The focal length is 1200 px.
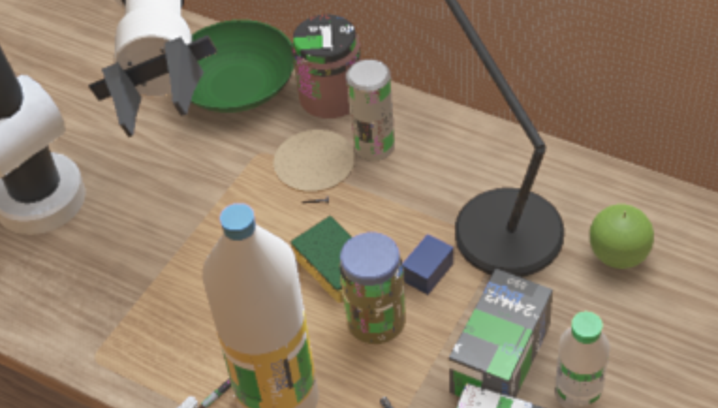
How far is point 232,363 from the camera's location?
1203mm

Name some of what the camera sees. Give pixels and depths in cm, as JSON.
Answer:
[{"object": "box", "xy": [500, 335], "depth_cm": 126.1}, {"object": "jar", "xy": [373, 288], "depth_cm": 126.6}, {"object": "bowl", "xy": [243, 66], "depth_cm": 164.6}]

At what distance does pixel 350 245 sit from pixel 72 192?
39.8 centimetres

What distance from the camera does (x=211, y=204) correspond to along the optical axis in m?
1.50

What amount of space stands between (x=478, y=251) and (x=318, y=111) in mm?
307

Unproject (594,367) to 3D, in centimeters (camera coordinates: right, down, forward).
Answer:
(23.8, 16.5, 121.1)

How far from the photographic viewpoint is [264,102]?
5.121ft

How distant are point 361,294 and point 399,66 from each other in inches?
29.48

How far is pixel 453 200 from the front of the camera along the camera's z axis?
4.838 feet

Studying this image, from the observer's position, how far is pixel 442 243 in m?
1.39

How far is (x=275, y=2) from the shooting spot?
1990 mm

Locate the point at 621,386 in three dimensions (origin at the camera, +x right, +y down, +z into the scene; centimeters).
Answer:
(28.3, 19.6, 129.4)

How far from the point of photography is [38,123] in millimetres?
1391

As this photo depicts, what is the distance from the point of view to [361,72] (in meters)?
1.44
